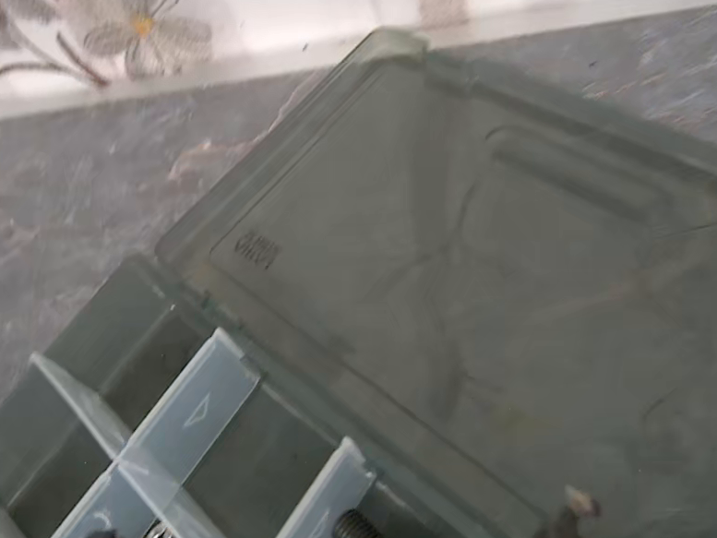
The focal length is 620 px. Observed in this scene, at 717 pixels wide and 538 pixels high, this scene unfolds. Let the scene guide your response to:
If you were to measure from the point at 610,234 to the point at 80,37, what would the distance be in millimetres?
367

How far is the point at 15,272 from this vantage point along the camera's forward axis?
391mm

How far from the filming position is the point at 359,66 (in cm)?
40.6

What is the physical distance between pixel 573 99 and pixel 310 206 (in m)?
0.158

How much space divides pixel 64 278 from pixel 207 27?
0.599 feet

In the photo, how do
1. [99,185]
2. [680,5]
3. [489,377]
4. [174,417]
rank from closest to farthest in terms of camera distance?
[174,417], [489,377], [680,5], [99,185]

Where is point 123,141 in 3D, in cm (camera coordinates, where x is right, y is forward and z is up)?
(-16.8, 42.6, 8.5)

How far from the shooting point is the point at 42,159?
0.436 m

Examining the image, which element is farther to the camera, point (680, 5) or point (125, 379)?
point (680, 5)

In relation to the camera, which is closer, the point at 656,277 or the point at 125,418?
the point at 656,277

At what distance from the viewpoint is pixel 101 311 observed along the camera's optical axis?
0.308 m

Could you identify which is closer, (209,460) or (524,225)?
(209,460)

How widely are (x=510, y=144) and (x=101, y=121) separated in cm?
29.1

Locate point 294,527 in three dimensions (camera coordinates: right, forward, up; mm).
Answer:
(-24, 232, -86)

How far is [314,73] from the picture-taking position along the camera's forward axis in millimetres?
419

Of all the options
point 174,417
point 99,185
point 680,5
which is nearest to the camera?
point 174,417

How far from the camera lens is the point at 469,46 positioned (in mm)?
395

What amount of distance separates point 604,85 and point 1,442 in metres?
0.364

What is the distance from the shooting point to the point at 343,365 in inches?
12.19

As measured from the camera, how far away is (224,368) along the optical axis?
0.941ft

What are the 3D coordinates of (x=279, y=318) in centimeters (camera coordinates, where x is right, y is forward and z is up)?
(-4.1, 31.4, -2.2)

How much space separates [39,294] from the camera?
37.8cm
